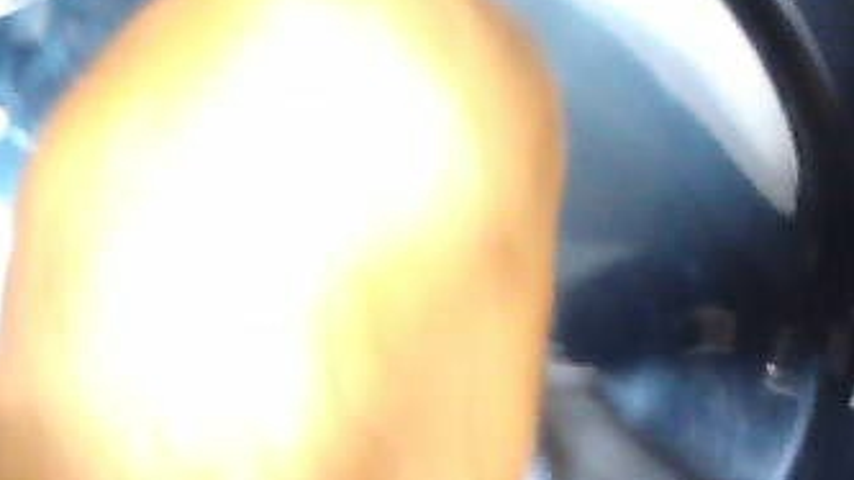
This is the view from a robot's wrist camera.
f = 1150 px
How distant is the orange-brown potato from the gripper fingertips in centimeters? Just the number.
Answer: 3.4
